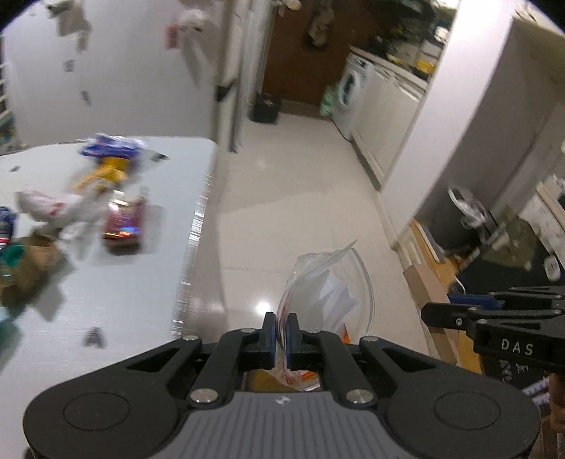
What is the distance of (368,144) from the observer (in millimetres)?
1921

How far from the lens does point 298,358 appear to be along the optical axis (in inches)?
3.78

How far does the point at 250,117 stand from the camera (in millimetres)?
2269

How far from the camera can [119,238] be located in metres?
0.279

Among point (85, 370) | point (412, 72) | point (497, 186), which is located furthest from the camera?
point (412, 72)

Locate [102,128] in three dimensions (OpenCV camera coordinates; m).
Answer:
(-0.803, -0.577, 0.872)

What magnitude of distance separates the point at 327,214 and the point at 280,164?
0.571m

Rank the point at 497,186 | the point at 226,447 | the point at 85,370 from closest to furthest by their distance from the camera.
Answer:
the point at 226,447 < the point at 85,370 < the point at 497,186

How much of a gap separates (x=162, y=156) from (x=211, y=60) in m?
0.616

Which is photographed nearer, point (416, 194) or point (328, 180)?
point (416, 194)

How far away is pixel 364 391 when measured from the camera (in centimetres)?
6.1

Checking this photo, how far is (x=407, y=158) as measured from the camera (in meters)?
1.355

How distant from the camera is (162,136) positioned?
96.3 cm

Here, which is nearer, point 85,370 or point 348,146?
point 85,370

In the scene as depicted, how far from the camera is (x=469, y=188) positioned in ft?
3.565

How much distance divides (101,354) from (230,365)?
0.228 meters

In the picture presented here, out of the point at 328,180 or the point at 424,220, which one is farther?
the point at 328,180

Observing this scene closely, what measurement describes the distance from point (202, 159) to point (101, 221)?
0.688ft

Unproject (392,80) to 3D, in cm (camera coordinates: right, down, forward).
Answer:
(79.3, -126.2, 144.1)

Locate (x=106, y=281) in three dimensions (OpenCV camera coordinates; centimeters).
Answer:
(-20.8, 2.9, 26.3)

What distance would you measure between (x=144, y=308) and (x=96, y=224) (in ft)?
0.545

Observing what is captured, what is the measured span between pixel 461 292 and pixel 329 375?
47.34 inches

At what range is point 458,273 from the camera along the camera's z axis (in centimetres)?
101.1
